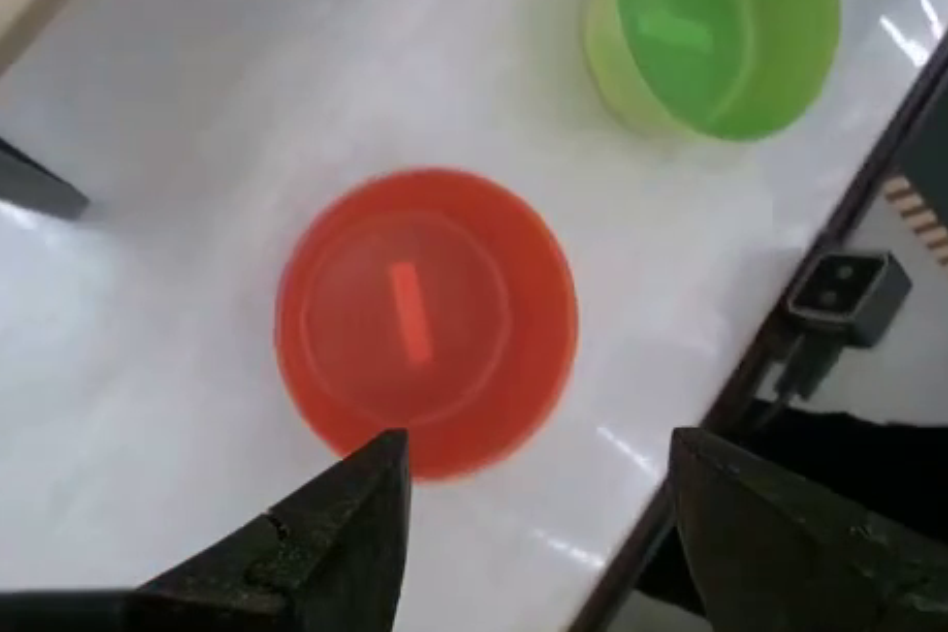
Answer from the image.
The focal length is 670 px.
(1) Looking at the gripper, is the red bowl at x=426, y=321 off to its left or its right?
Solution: Left.
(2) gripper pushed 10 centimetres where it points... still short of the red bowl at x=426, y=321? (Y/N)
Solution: Y
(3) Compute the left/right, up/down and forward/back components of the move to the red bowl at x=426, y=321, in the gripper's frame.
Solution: 3.6 centimetres to the left, 4.1 centimetres down, 19.8 centimetres forward.
